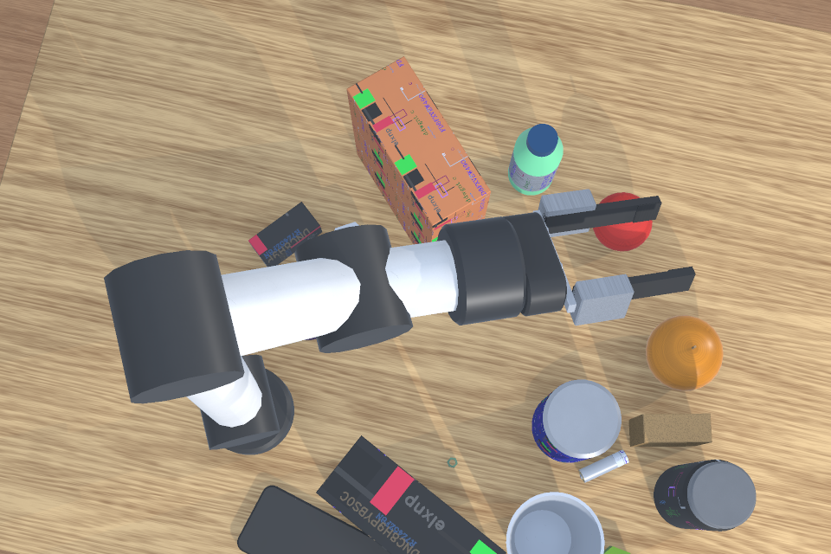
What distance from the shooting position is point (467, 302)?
775 millimetres

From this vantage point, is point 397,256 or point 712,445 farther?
point 712,445

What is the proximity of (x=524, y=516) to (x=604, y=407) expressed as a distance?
0.158 m

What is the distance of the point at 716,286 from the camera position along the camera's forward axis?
46.47 inches

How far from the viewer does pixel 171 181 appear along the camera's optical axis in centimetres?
120.4

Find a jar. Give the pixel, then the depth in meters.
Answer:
(705, 495), 0.989 meters

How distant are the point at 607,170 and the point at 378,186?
248mm

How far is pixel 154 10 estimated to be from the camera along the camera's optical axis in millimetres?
1244

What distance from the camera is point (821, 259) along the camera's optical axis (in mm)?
1186

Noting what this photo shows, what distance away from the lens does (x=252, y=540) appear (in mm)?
1119

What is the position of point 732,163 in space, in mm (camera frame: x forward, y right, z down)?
(1208, 344, -123)

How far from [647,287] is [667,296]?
15.15 inches

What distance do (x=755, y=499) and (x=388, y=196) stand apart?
468 mm

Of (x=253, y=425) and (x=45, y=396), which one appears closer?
(x=253, y=425)

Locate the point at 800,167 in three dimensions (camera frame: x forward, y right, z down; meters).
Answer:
(1.207, 0.417, -0.119)

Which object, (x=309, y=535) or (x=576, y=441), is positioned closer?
(x=576, y=441)

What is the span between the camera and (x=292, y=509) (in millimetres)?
1125

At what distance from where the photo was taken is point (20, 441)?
114.7 centimetres
